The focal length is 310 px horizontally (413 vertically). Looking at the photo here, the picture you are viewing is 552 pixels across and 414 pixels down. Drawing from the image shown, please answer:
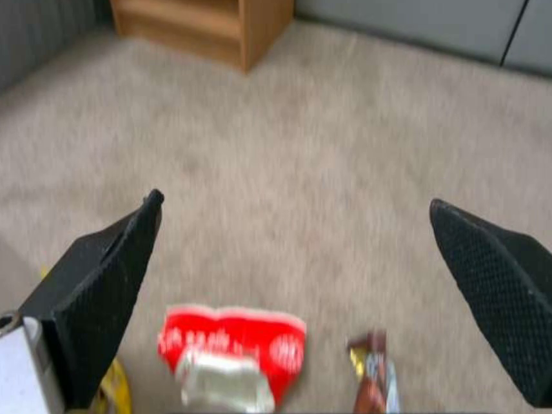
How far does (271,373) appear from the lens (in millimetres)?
296

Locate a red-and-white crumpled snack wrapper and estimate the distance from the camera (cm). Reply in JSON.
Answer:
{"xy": [235, 350], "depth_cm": 30.4}

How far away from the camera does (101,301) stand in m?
0.081

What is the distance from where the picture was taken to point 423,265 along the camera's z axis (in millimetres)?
420

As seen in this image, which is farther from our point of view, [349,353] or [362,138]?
[362,138]

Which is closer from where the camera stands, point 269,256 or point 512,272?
point 512,272

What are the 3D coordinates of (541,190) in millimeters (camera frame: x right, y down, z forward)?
(439, -21, 517)

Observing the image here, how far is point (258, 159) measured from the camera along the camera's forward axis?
0.549 meters

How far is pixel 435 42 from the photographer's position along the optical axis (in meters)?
0.817

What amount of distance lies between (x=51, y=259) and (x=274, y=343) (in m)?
0.320

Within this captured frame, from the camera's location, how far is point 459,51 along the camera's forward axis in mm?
803

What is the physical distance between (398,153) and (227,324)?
0.396 metres

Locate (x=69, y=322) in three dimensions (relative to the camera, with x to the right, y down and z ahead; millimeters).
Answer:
(-47, 20, 70)

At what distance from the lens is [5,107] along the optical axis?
2.064 ft

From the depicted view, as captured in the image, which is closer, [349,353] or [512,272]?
[512,272]

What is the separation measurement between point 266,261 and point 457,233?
0.328m

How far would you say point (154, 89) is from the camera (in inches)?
26.88

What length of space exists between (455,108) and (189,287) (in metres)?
0.608
